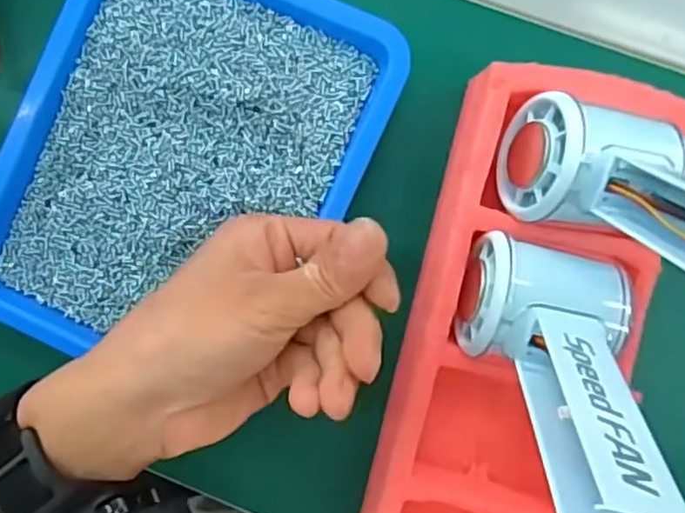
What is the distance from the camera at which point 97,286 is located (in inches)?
12.72

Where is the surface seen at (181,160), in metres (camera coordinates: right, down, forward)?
(-0.085, -0.051, 0.321)

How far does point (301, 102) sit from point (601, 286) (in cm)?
15.9

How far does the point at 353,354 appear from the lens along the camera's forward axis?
244 mm

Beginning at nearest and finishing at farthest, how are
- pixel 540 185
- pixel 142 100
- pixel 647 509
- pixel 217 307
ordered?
pixel 647 509
pixel 217 307
pixel 540 185
pixel 142 100

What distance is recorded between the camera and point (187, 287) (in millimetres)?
243

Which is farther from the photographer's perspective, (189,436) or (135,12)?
(135,12)

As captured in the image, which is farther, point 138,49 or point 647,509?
point 138,49

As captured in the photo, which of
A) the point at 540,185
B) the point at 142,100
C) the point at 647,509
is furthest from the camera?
the point at 142,100

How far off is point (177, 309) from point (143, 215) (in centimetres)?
10.4

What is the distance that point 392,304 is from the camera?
0.253m

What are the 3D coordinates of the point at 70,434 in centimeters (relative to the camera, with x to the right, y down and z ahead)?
(-10.5, 6.8, 23.4)

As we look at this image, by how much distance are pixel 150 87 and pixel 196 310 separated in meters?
0.143

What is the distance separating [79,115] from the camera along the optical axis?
1.033ft

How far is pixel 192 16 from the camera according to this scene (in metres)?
0.315

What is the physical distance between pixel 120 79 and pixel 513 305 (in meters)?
0.219

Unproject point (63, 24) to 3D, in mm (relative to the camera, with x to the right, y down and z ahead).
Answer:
(-143, -119, 301)

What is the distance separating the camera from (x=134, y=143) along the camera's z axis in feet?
1.051

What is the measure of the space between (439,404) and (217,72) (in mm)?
207

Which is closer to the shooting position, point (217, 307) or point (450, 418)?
point (217, 307)

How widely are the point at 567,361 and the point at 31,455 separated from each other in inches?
8.12

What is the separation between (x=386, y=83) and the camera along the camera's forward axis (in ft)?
1.030

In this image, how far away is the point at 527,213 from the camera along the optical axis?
11.58 inches
